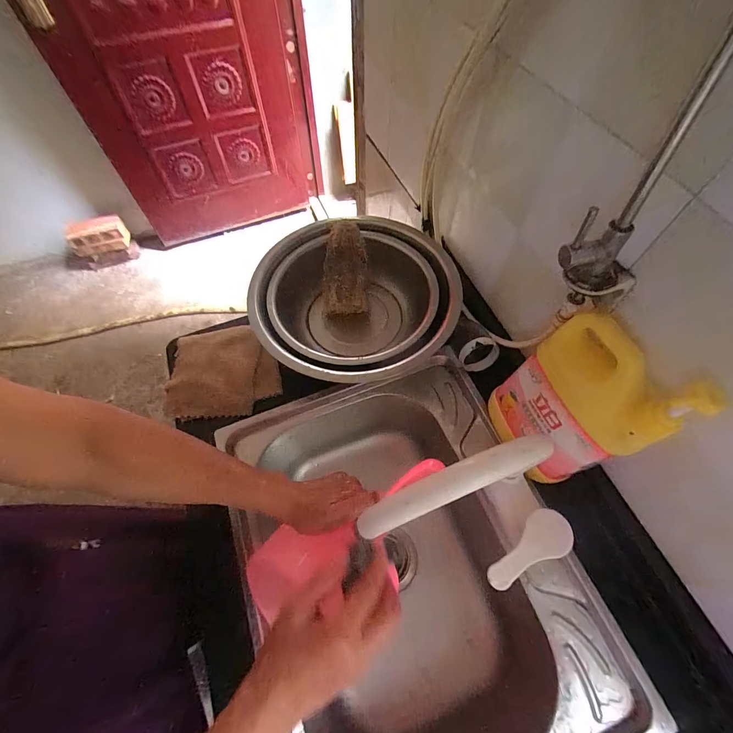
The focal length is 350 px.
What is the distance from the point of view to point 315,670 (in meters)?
0.265

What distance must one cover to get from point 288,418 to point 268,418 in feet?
0.100

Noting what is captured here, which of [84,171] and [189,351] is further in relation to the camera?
[84,171]

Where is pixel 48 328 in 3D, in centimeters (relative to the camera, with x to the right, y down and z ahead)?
(-129.1, -15.3, 140.2)

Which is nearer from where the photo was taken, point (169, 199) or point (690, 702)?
point (690, 702)

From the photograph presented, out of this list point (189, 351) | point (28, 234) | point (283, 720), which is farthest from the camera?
point (28, 234)

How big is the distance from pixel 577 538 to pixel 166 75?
4.999ft

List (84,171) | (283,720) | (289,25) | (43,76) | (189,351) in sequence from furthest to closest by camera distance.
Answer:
(84,171), (43,76), (289,25), (189,351), (283,720)

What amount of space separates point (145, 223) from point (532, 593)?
1775 mm

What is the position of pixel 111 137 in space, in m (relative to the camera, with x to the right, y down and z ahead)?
(-0.921, -0.828, 1.248)

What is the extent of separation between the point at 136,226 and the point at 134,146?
0.325 metres

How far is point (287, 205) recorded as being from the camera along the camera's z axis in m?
1.765

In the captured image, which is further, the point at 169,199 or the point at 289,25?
the point at 169,199

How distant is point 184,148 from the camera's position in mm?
1318

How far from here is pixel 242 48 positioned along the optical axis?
107.9 centimetres

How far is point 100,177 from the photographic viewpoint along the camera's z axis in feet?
4.135

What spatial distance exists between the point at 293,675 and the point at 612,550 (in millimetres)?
415

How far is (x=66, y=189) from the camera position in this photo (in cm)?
128.9

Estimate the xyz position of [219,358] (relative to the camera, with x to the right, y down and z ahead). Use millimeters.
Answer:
(-250, -14, 588)

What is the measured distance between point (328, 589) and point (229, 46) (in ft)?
5.034

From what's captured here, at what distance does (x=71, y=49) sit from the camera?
924 mm

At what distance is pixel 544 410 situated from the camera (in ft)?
1.369

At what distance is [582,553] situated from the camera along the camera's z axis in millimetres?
462
